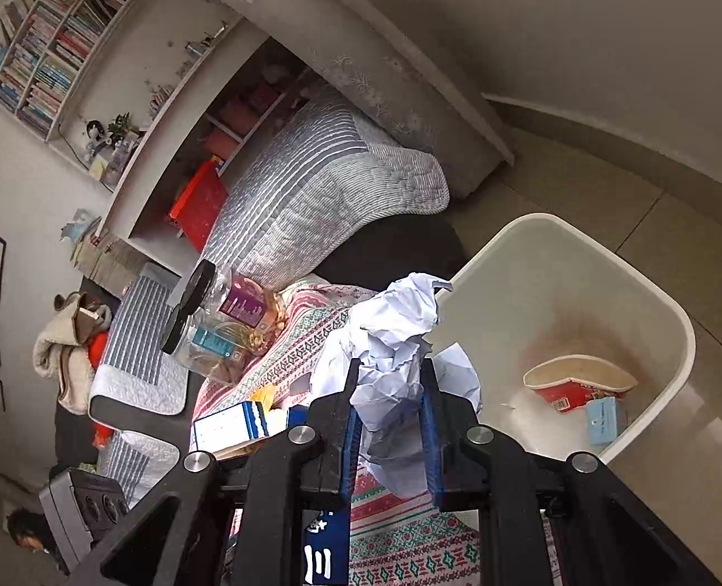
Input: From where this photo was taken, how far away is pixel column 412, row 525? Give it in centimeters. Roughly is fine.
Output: 23 cm
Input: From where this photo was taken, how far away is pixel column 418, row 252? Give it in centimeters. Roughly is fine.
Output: 62 cm
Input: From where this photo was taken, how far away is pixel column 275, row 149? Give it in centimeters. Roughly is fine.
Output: 76 cm
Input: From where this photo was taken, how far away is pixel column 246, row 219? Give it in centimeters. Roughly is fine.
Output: 60 cm
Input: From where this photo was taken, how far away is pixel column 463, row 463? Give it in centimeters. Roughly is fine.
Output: 7 cm
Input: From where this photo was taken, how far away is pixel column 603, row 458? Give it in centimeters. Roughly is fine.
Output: 16 cm
